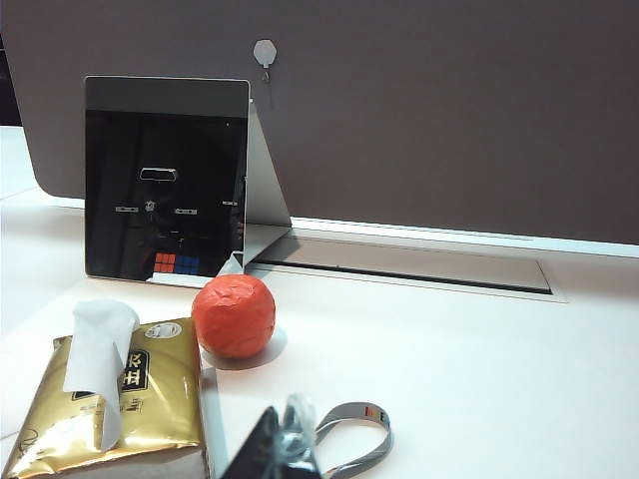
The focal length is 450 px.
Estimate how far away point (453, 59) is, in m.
0.56
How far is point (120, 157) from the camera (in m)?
0.52
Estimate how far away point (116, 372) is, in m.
0.27
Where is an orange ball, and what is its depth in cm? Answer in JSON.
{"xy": [234, 306], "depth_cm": 36.8}
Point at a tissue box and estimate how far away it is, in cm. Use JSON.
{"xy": [161, 443], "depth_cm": 23.7}
